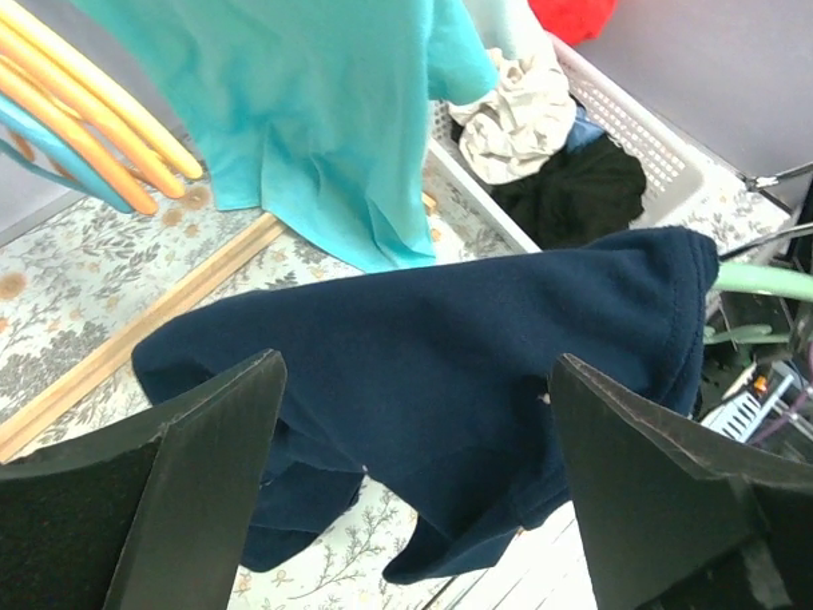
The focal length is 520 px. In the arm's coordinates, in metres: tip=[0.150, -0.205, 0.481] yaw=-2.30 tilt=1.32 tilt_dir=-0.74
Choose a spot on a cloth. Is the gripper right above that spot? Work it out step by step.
Cloth: at (417, 368)
Going straight down, the gripper lands at: (408, 403)
Offset right in the image ~ 0.003 m
Offset up in the image ~ 0.012 m
Image right, in the arm's axes = (cos(yaw), sin(yaw)) = (cos(-2.30), sin(-2.30)) = (-0.666, -0.746)
Image up, in the arm's axes = (-sin(yaw), cos(yaw)) = (0.746, -0.666)
Move = offset right * image right + offset up * image up = 0.003 * (-0.666, -0.746) + 0.012 * (0.746, -0.666) = (0.007, -0.010) m
New position = tip + move = (0.150, -0.205) + (0.007, -0.010) = (0.157, -0.215) m
Length of the move = sqrt(0.007**2 + (-0.010)**2) = 0.012 m
Lined up (within 0.02 m)? 0.012 < 0.02, so yes
